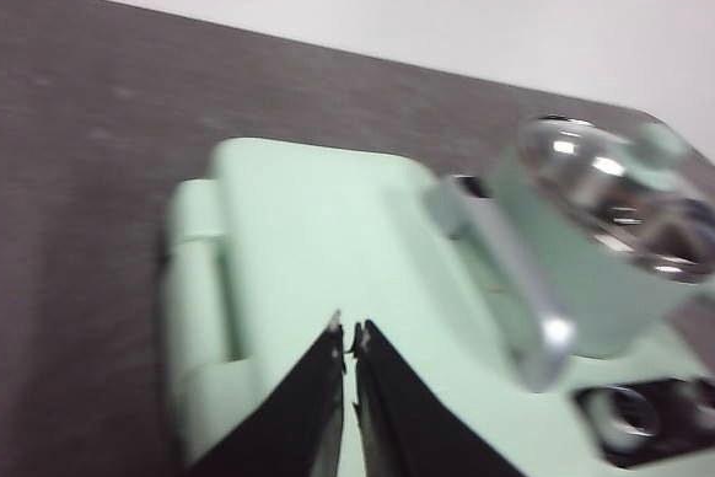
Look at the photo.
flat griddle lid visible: Yes.
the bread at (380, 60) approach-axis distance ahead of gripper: Bread not found.
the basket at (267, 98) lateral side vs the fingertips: Not visible.
